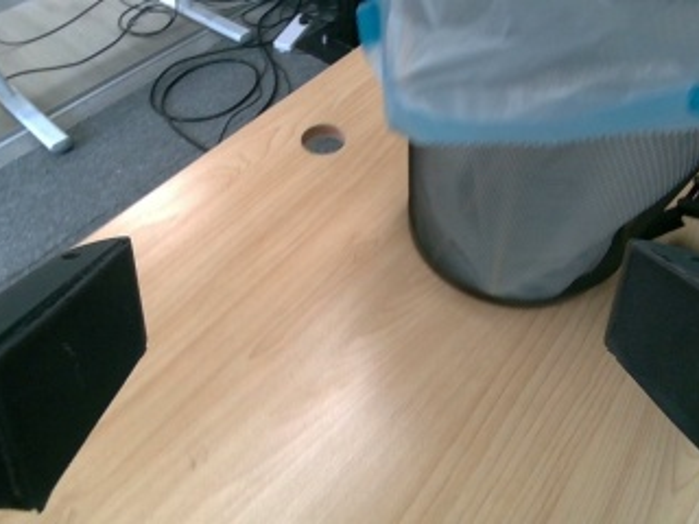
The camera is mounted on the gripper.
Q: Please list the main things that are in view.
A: Wooden tabletop, mesh bin, plastic bag, black cables, gripper fingers
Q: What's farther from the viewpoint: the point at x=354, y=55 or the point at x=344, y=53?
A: The point at x=344, y=53
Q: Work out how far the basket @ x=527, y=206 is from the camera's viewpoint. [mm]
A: 311 millimetres
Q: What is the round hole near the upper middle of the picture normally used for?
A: It is normally used for passing cables through the surface.
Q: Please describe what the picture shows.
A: A grey mesh bin with a translucent, blue-edged bag over it stands on a light wooden tabletop between two black gripper fingers, with cables lying on the grey floor behind.
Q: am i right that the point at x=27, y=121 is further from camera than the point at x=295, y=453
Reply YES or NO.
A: YES
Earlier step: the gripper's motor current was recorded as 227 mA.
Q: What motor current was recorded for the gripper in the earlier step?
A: 227 mA
